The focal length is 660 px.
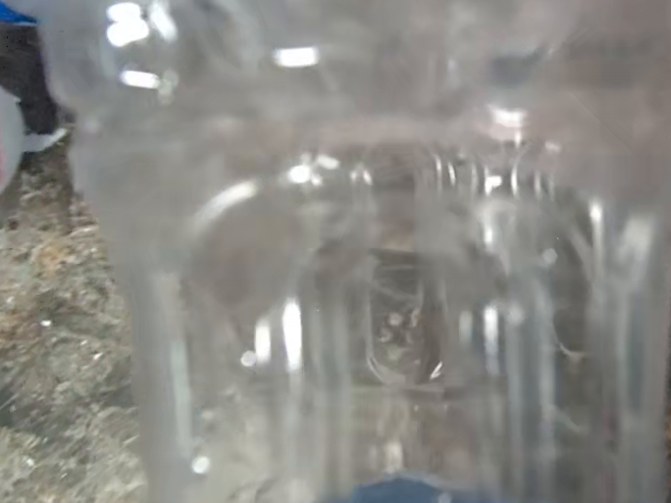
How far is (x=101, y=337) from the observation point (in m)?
0.19

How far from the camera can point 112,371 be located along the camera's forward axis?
186 millimetres

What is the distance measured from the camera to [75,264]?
0.19m

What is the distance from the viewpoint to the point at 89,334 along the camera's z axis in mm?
188

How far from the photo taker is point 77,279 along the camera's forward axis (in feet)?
0.62
